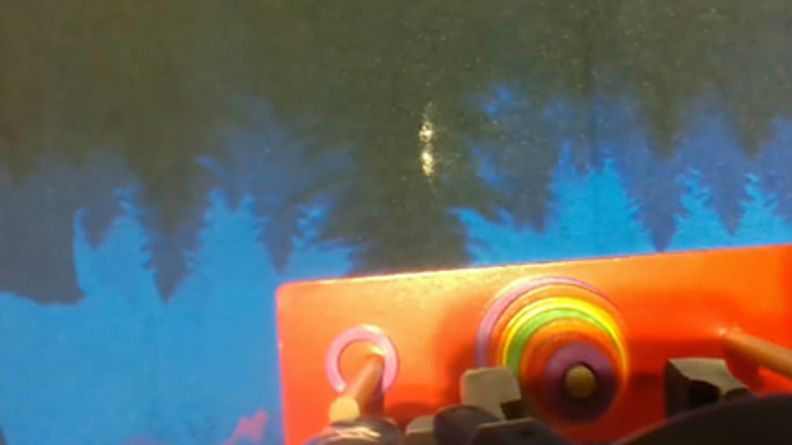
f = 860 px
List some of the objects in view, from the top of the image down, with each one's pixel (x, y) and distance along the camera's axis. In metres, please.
- pink ring: [522, 286], 0.279 m
- pink ring: [360, 334], 0.281 m

